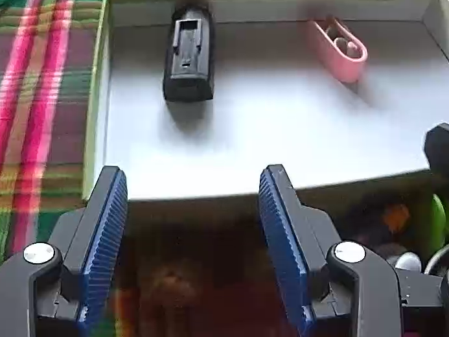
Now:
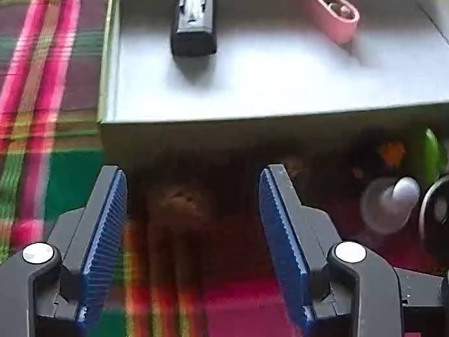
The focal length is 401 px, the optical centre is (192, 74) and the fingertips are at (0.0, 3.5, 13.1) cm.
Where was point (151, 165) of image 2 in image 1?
[144, 232]
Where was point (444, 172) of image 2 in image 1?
out of view
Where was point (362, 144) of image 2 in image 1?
[364, 207]
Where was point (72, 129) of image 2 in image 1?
[59, 187]
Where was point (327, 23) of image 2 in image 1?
[332, 60]
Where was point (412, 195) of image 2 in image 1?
[415, 266]
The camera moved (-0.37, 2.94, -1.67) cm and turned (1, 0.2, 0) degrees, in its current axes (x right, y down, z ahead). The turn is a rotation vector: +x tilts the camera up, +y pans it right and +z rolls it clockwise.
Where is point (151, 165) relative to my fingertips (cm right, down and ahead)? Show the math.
In image 1: (144, 232)
Lens distortion: too large to triangulate
Depth by eye ~ 17.6 cm
Right of the camera = (x - centre x) * depth / focal length = (151 - 192) * 17.6 / 401 = -1.8 cm
Down from the camera = (y - centre y) * depth / focal length = (165 - 74) * 17.6 / 401 = 4.0 cm
Offset = (right, down, depth) - fingertips = (-1.8, 4.0, 17.6) - (0.0, 3.5, 13.1) = (-1.8, 0.5, 4.5) cm
Would the fingertips close on that exact spot? no
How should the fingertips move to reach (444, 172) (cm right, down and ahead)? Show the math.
In image 1: out of view, so can't triangulate
Depth by eye ~ 15.9 cm
Right of the camera ~ 12.0 cm
Down from the camera ~ 4.6 cm
Offset = (right, down, depth) - fingertips = (12.0, 4.6, 15.9) - (0.0, 3.5, 13.1) = (12.0, 1.1, 2.8) cm
Would the fingertips close on that exact spot? no
